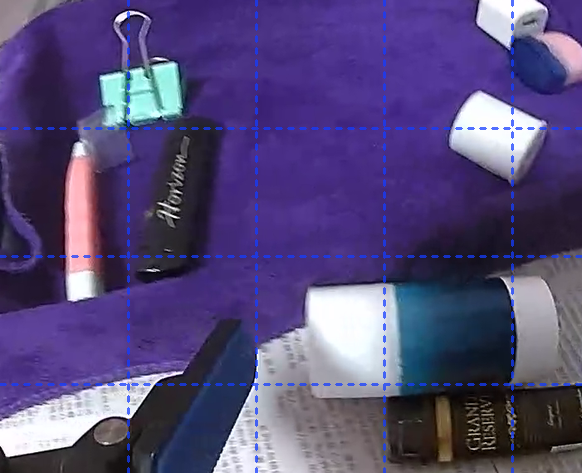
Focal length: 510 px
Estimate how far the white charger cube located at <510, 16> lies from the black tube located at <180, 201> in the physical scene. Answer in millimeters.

Measured in 3D, the distance from the black tube located at <180, 201> to the white charger cube located at <510, 16> is 189 millimetres.

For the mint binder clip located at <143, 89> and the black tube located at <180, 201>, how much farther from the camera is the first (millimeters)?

The distance from the camera to the mint binder clip located at <143, 89> minus the distance to the black tube located at <180, 201> comes out to 38 millimetres.

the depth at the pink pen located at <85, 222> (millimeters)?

The camera's distance to the pink pen located at <85, 222> comes out to 196 millimetres.

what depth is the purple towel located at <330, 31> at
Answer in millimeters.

From where the picture was taken, the purple towel located at <330, 31> is about 272 millimetres away.

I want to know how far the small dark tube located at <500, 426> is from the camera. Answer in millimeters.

The small dark tube located at <500, 426> appears at a camera distance of 143 millimetres.

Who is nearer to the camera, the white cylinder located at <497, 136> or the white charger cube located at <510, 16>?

Of the white cylinder located at <497, 136> and the white charger cube located at <510, 16>, the lower depth value goes to the white cylinder.

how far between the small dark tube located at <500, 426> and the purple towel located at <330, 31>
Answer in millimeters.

Between the small dark tube located at <500, 426> and the purple towel located at <330, 31>, the distance is 222 millimetres.

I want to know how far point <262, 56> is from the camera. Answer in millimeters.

From the lens, point <262, 56> is about 265 millimetres away.

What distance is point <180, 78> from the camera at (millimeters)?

The picture puts point <180, 78> at a depth of 243 millimetres.

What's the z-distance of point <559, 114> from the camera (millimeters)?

Point <559, 114> sits 219 millimetres from the camera.

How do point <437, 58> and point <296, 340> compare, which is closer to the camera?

Of point <437, 58> and point <296, 340>, the shallower in depth is point <296, 340>.

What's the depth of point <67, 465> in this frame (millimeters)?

The camera's distance to point <67, 465> comes out to 75 millimetres.

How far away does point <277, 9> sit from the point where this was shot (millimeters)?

The depth of point <277, 9> is 281 millimetres.

